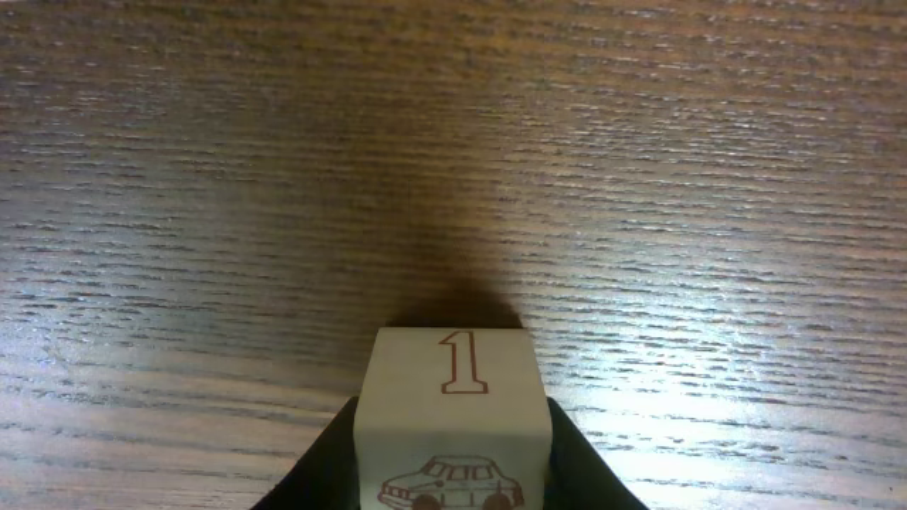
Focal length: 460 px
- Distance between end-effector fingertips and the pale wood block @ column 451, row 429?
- 0.024m
